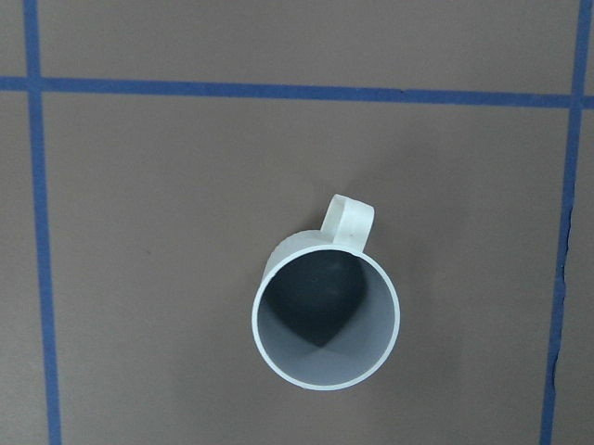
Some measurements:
Point [143, 425] — depth? Measure in metres. A rough figure will do. Number only. Answer: 0.34
Determine whether point [559, 270] is positioned at a distance of less than 0.63 m from the camera. Return a boolean. Answer: true
Can you tell if point [46, 23] is more than 0.5 m away from the camera? Return a boolean. Answer: false
Find the depth of point [91, 162]. Measure in metres. A rough figure will do. Number only. Answer: 0.32
depth from camera for point [61, 360]
Measure in metres. A rough figure will do. Number only. Answer: 0.33
